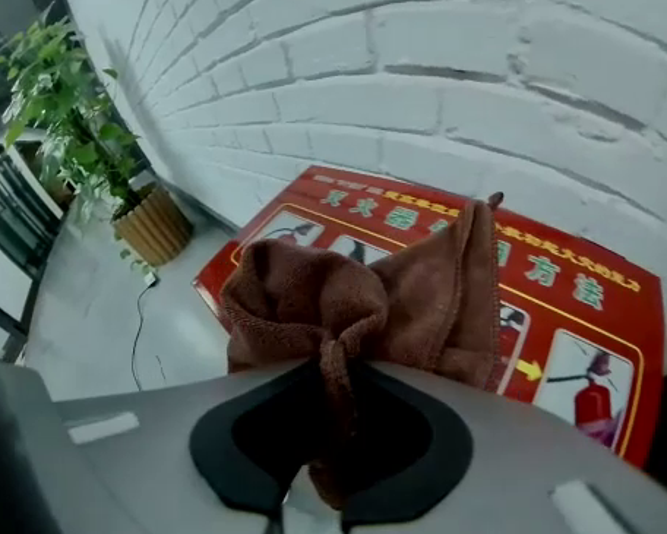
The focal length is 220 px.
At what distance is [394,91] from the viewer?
0.551 ft

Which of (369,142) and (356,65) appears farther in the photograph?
(369,142)

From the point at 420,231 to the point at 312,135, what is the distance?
229mm

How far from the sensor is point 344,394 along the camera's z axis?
9.6cm

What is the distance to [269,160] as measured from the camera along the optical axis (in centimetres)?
39.7

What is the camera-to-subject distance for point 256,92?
278 mm

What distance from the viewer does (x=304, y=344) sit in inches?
4.21

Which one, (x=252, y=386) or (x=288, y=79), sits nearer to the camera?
(x=252, y=386)

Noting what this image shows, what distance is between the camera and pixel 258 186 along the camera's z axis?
517 mm

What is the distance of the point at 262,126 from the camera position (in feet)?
1.090

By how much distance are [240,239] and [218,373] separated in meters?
0.763

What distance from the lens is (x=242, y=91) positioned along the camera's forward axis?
0.960 ft

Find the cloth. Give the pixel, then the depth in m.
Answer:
(357,299), 0.111 m

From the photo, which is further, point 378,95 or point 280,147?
point 280,147

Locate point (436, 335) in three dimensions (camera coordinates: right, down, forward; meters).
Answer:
(0.053, 0.036, 0.106)

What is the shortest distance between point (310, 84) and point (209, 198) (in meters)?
0.935

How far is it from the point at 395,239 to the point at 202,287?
6.50 inches

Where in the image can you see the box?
[577,313]

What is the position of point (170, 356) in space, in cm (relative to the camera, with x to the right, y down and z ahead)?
(-70.7, 39.2, 81.0)
